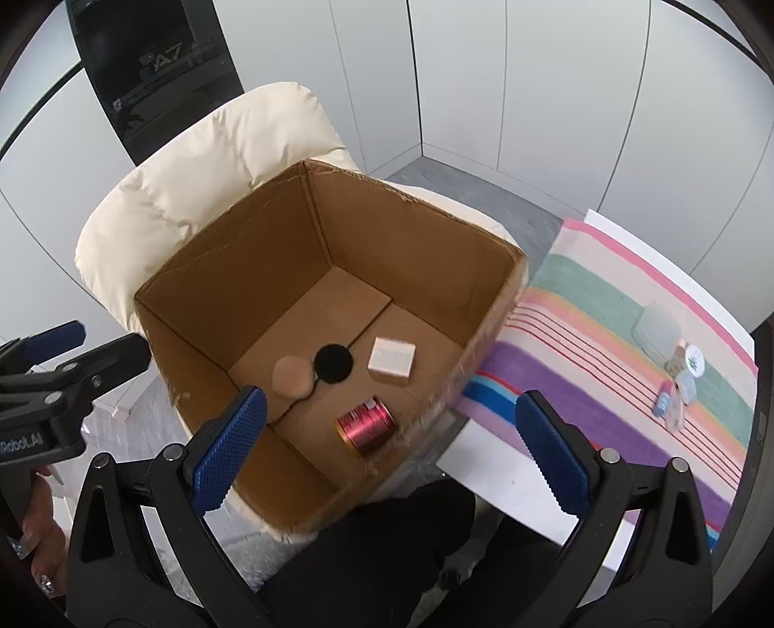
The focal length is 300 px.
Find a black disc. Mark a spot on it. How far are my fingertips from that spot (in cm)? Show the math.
Where the fingertips would meet: at (391, 387), depth ≈ 12.9 cm
Black disc: at (333, 363), depth ≈ 40.1 cm
Forward = object depth - fingertip depth = 40.1 - 12.9 = 27.2 cm
Right of the fingertips ≈ -7.8 cm
Down from the fingertips ≈ 4.4 cm
Distance = sqrt(forward^2 + right^2 + down^2) = sqrt(27.2^2 + (-7.8)^2 + 4.4^2) = 28.6 cm
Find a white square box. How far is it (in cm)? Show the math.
Pixel: (392, 360)
Edge pixels: (371, 352), (412, 363)
Size in the image = sqrt((412 - 371)^2 + (363 - 352)^2) = 42 px
True size ≈ 5.2 cm
Distance = focal length * true size / size in the image = 300 * 5.2 / 42 = 37.1 cm
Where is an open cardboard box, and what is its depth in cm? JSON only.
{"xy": [232, 290], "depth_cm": 36.4}
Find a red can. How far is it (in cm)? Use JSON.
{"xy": [366, 424], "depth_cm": 31.9}
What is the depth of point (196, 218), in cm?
40.6
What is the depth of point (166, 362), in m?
0.213
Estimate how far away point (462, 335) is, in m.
0.393
